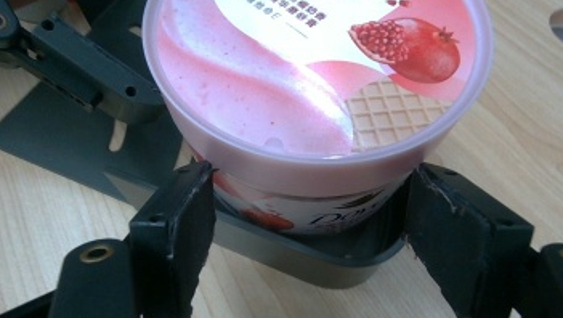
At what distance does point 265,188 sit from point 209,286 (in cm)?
9.2

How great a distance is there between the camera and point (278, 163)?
0.07 metres

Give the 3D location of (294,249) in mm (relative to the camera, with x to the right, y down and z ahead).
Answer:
(5, 32, 123)

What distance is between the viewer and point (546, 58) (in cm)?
23.1

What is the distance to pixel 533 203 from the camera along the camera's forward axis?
0.18 m

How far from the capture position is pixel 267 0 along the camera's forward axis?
0.09 metres

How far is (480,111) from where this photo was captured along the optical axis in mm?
207

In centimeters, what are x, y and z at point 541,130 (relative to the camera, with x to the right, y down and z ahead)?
(14.9, -1.6, 20.1)

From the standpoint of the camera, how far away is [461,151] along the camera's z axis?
7.58 inches

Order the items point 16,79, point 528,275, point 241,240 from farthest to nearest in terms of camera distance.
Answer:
point 16,79 > point 241,240 > point 528,275

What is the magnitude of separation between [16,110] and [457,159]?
252 mm

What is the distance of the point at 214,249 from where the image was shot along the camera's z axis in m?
0.16

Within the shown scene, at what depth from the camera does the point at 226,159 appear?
0.256 ft

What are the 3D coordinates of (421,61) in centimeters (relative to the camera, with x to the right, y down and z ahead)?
(3.1, -2.1, 7.8)

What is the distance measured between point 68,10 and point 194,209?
0.791 feet

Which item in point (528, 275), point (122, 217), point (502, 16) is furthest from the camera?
point (502, 16)

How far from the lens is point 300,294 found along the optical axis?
0.501 feet

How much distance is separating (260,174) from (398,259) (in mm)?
112

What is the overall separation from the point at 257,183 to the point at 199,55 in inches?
1.30

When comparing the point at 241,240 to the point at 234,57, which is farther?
the point at 241,240

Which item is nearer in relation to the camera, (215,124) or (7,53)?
(215,124)

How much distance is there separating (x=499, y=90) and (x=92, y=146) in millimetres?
242

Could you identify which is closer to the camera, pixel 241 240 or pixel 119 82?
pixel 119 82
